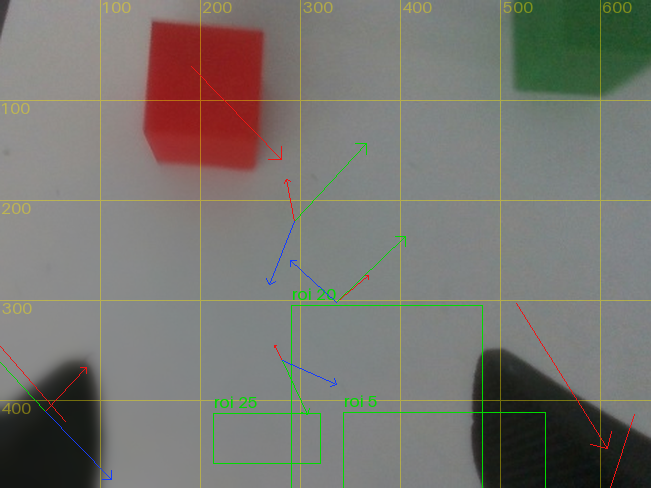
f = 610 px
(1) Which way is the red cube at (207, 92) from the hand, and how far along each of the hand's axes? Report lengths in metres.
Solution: Should be 0.029 m to the left, 0.037 m up and 0.179 m forward.
